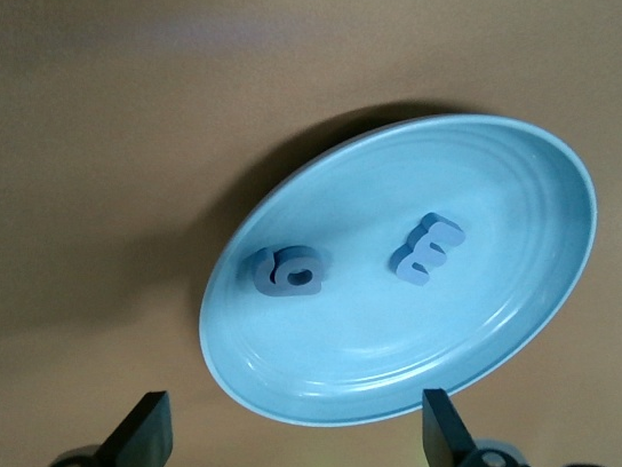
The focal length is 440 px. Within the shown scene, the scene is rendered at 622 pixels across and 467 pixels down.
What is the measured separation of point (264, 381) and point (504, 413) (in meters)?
0.246

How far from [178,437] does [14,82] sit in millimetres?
220

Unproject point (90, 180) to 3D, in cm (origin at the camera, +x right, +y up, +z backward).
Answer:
(-8.0, 1.9, -16.3)

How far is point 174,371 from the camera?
0.236 metres

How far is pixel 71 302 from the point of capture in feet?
0.635

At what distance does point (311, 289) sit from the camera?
0.679ft

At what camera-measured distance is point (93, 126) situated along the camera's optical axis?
152 mm

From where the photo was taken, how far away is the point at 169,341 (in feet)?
0.728

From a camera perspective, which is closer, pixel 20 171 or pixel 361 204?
pixel 20 171

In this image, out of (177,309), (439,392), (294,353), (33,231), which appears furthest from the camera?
(294,353)

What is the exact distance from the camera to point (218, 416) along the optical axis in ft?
0.886

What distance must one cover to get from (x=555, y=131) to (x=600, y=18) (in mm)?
48

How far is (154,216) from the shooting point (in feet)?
0.584

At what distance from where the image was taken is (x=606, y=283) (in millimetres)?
285

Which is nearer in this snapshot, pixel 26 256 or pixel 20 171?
pixel 20 171

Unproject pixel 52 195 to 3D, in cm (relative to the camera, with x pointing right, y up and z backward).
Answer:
(-9.4, 1.4, -16.3)

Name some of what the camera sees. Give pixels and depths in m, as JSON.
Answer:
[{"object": "blue plate", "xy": [473, 339], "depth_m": 0.261}]

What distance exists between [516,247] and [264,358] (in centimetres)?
14.5
